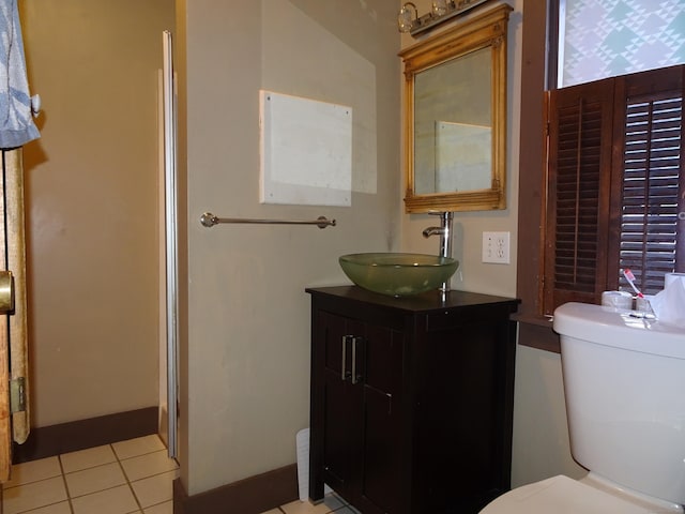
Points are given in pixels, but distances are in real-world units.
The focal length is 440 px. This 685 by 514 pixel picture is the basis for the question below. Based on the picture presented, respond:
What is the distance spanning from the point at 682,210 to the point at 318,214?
1207 mm

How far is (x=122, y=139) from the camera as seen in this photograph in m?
2.23

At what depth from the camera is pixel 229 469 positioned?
5.38 feet

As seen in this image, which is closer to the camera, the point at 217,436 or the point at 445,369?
the point at 445,369

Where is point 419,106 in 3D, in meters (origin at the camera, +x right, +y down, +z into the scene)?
(0.34, -0.66, 1.94)

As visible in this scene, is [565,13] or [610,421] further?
[565,13]

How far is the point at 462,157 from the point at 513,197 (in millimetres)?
284

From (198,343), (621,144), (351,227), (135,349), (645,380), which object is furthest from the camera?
(135,349)

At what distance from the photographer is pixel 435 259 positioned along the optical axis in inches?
70.4

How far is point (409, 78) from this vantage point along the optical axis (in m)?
1.96

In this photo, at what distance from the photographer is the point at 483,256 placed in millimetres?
1688

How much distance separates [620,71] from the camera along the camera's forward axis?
51.8 inches

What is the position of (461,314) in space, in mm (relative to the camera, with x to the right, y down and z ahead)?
(379, 182, 1394)

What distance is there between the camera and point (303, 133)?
69.2 inches

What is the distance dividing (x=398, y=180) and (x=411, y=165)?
0.35ft

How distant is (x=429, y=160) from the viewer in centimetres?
190

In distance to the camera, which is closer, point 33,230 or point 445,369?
point 445,369

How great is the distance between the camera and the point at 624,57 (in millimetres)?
1311

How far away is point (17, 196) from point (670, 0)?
1649 mm

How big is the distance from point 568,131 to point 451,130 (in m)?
0.49

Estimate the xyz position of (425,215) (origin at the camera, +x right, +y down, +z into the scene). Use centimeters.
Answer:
(37, -18, 196)

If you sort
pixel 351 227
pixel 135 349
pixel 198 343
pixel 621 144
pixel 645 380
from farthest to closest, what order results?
1. pixel 135 349
2. pixel 351 227
3. pixel 198 343
4. pixel 621 144
5. pixel 645 380

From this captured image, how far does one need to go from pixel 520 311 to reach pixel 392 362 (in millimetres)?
524
